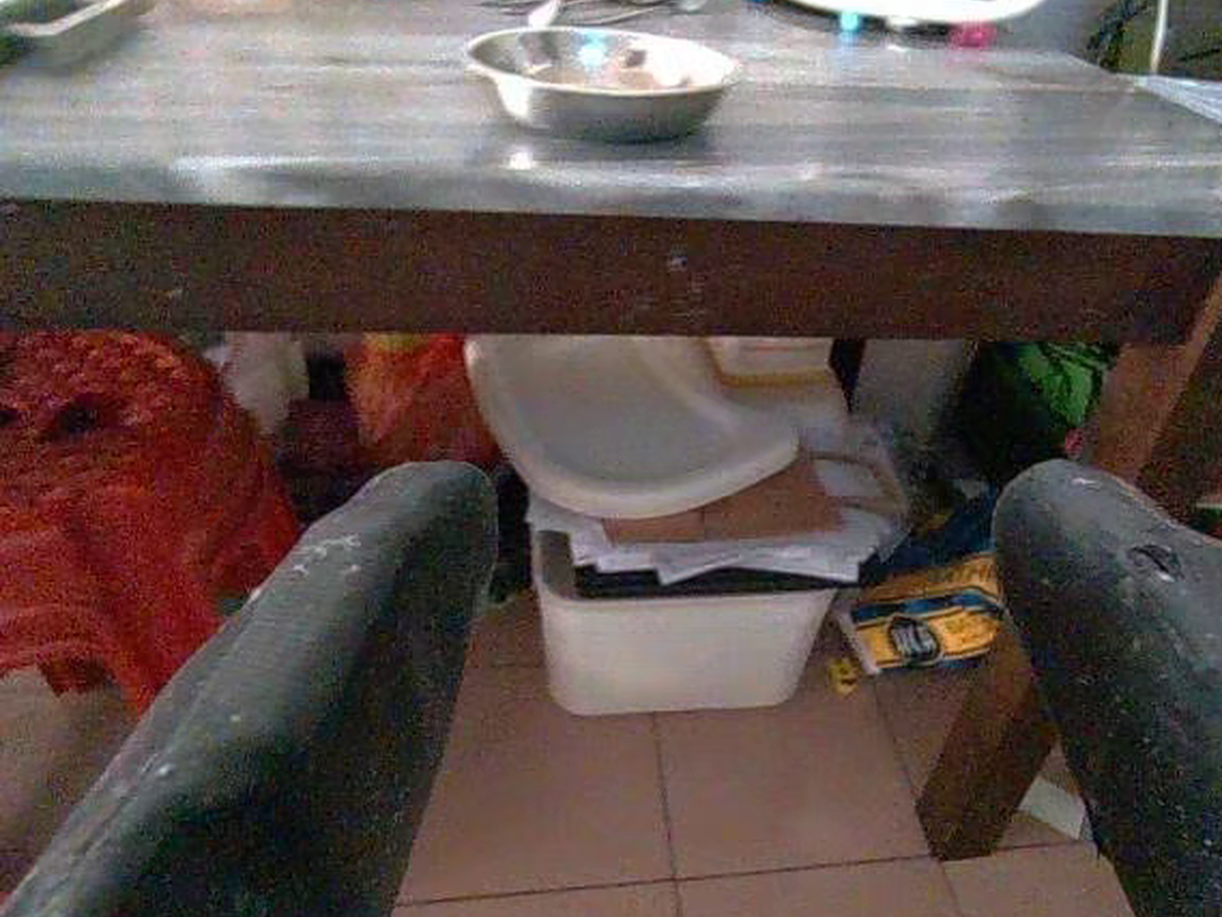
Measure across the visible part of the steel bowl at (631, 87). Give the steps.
Real size ≈ 11.8 cm
Endpoints: (473, 70), (720, 97)
Size in the image = sqrt((720 - 473)^2 + (97 - 70)^2) = 248 px
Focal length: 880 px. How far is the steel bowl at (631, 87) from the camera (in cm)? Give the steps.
Depth = focal length * real size / size in the image = 880 * 11.8 / 248 = 41.9 cm
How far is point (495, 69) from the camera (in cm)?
40.6
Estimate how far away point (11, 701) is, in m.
0.925
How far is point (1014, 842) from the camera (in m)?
0.918
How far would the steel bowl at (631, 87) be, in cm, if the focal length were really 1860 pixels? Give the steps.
Depth = focal length * real size / size in the image = 1860 * 11.8 / 248 = 88.5 cm
